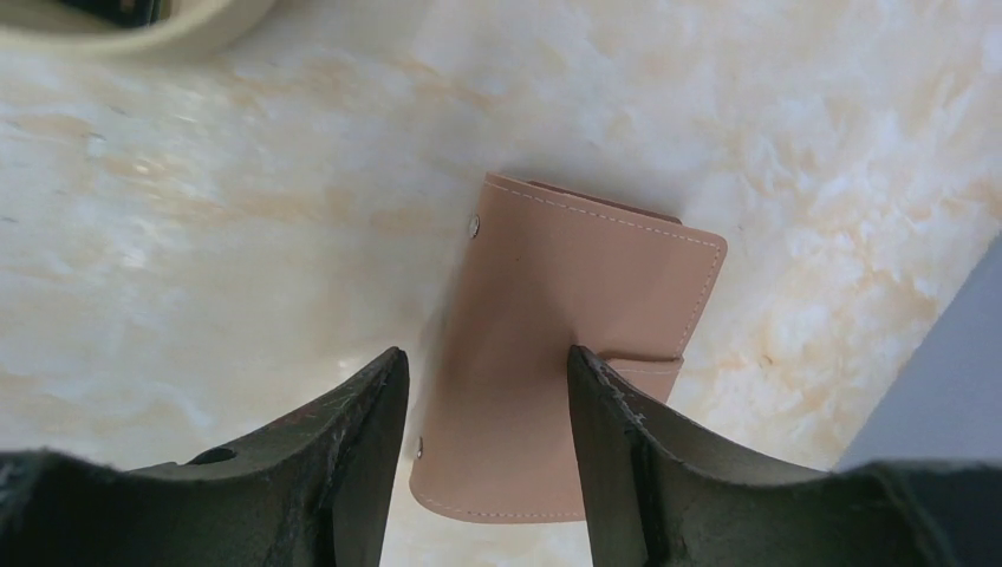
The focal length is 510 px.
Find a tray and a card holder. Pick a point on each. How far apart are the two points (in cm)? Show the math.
Tray: at (177, 41), depth ≈ 12.0 cm
Card holder: at (567, 331), depth ≈ 15.5 cm
Offset across the image ≈ 12.0 cm
Depth offset = 15.5 − 12.0 = 3.5 cm
Total distance = √(offset across the image² + depth offset²) = √(12.0² + 3.5²) = 12.5 cm
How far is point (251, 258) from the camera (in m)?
0.140
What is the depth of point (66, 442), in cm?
14.2
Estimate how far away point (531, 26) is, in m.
0.141
